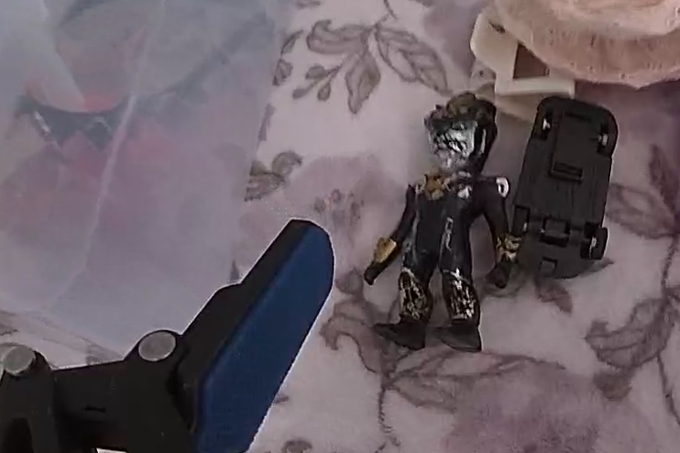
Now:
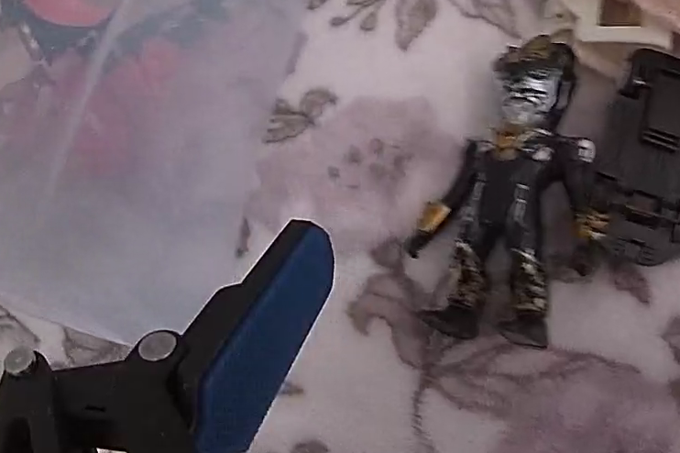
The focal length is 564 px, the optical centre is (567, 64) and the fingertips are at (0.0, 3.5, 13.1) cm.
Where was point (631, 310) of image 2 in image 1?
[555, 317]
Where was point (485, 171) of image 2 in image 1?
[419, 210]
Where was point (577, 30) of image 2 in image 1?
[496, 85]
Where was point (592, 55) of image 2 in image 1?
[511, 104]
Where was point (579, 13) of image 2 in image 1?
[496, 70]
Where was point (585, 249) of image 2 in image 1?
[502, 268]
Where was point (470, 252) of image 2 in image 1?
[412, 276]
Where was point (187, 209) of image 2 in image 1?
[188, 260]
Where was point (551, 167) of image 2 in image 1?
[473, 203]
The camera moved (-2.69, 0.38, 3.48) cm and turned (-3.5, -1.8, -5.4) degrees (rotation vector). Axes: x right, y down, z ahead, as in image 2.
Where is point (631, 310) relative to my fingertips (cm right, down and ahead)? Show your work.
In image 1: (555, 317)
Lens distortion: too large to triangulate
Estimated depth ≈ 16.6 cm
Right of the camera ≈ 2.0 cm
Down from the camera ≈ 7.8 cm
Offset = (right, down, depth) - fingertips = (2.0, 7.8, 16.6) - (0.0, 3.5, 13.1) = (2.0, 4.3, 3.5) cm
Would closing now pinch that exact spot? no
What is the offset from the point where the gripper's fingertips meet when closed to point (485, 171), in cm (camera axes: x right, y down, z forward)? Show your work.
In image 1: (419, 210)
Lens distortion: too large to triangulate
Estimated depth ≈ 16.4 cm
Right of the camera = (x - centre x) * depth / focal length = (485 - 567) * 16.4 / 564 = -2.4 cm
Down from the camera = (y - centre y) * depth / focal length = (171 - 64) * 16.4 / 564 = 3.1 cm
Offset = (right, down, depth) - fingertips = (-2.4, 3.1, 16.4) - (0.0, 3.5, 13.1) = (-2.4, -0.4, 3.3) cm
Would closing now pinch that exact spot? no
